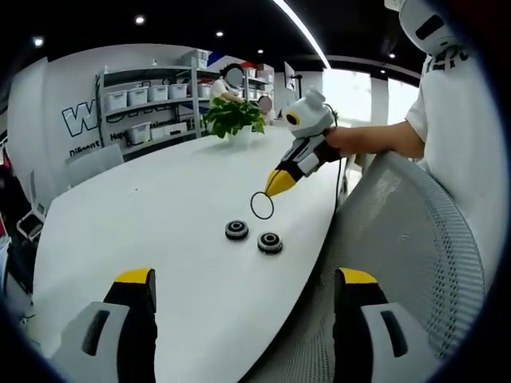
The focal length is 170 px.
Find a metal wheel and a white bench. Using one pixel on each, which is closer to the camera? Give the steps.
Metal wheel: at (237, 230), depth ≈ 29.5 cm
White bench: at (160, 200), depth ≈ 43.2 cm
Comparison: 29.5 < 43.2
Answer: metal wheel
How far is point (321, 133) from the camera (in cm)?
24.4
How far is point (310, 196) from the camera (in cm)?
43.1
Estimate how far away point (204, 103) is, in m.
2.780
